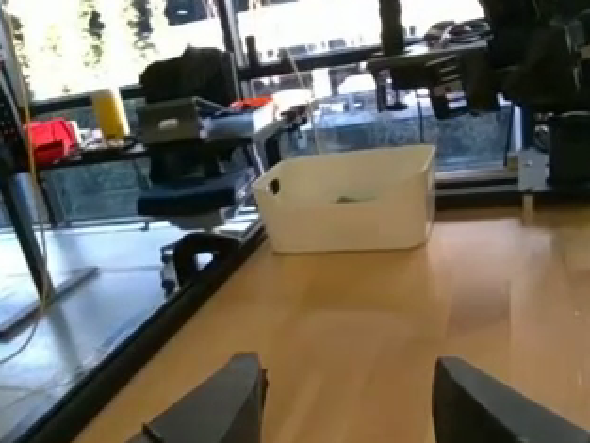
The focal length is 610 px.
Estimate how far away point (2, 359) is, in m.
2.68
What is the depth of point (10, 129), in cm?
235.6
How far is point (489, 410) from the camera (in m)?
0.08
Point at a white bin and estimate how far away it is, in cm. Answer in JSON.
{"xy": [332, 187], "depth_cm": 79.2}
